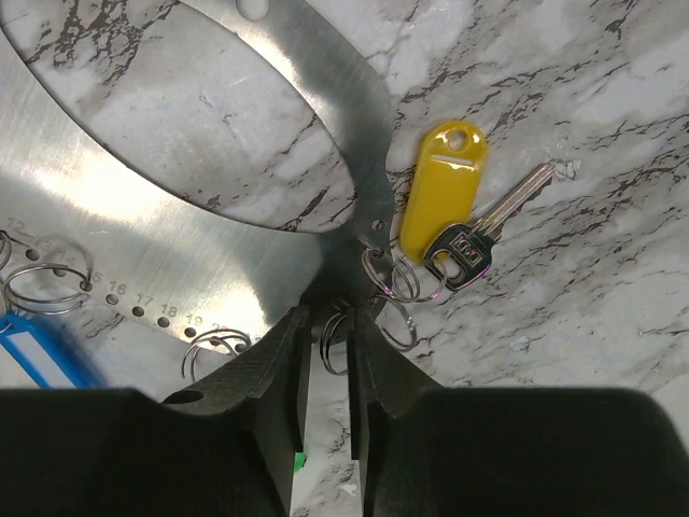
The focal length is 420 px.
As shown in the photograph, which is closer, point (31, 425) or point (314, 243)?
point (31, 425)

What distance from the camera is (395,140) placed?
0.441ft

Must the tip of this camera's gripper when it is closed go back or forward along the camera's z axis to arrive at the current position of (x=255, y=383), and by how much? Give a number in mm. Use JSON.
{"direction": "back", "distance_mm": 68}

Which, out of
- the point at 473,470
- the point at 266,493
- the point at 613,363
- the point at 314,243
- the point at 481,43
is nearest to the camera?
the point at 473,470

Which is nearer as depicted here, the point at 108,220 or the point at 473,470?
the point at 473,470

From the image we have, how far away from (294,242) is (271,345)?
50 mm

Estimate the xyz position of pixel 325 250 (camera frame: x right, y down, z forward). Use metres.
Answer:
(-0.008, -0.005, 0.148)

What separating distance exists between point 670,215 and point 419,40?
109mm

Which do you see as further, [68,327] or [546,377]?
[546,377]

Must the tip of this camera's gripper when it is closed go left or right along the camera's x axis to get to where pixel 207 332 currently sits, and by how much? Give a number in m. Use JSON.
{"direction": "left", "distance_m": 0.046}

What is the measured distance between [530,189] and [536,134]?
1.8 cm

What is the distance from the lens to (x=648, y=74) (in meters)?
0.131

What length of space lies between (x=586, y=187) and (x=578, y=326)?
0.184ft

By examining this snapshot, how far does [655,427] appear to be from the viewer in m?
0.032

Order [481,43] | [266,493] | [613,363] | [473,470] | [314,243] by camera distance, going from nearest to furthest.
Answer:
1. [473,470]
2. [266,493]
3. [481,43]
4. [314,243]
5. [613,363]

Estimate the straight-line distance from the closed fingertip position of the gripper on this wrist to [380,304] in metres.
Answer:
0.021

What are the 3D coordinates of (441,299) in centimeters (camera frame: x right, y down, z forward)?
(3.5, 1.4, 15.7)

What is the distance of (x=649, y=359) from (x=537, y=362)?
0.048 metres

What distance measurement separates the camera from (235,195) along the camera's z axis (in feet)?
0.455

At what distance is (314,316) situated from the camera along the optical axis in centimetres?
15.6

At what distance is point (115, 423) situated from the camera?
1.34 inches

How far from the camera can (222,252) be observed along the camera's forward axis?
14.6 cm

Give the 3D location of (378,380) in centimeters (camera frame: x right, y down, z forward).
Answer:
(0.6, 2.3, 8.2)

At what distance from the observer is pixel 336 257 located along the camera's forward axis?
0.149 meters

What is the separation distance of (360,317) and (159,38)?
100mm

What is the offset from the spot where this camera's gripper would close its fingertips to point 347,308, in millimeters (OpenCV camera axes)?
(6, -3, 5)

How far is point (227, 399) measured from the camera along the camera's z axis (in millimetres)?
70
